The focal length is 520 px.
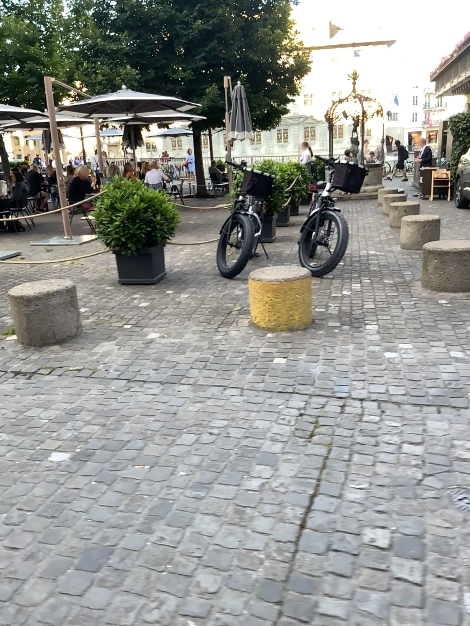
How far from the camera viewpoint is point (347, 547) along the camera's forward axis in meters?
1.75

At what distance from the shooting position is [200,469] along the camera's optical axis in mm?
2270

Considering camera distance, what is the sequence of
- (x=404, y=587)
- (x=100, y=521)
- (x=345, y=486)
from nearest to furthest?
(x=404, y=587) → (x=100, y=521) → (x=345, y=486)

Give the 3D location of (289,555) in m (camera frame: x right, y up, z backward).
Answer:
(0.18, -0.83, -1.74)

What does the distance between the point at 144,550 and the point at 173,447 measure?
69cm

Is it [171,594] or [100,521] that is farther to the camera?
[100,521]

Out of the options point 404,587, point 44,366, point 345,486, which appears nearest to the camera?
point 404,587

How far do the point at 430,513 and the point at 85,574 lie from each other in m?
1.23

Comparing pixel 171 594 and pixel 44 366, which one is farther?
pixel 44 366

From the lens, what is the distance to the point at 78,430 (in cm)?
266

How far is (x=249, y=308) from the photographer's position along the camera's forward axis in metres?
4.03

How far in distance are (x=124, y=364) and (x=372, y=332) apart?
1.82 metres

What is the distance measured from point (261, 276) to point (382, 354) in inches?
43.1

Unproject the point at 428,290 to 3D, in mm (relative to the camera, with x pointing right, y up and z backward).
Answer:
(1785, 139, -4797)

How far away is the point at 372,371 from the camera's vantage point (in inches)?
128

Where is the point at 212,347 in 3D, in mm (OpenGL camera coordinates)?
(-151, -297, -3773)

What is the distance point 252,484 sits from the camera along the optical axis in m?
2.14

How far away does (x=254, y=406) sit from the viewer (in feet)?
9.39

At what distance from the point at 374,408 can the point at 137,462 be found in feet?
4.14

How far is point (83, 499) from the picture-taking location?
2088 millimetres

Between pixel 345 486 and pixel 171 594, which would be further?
pixel 345 486

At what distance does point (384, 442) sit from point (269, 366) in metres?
1.11

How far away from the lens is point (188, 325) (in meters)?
4.29
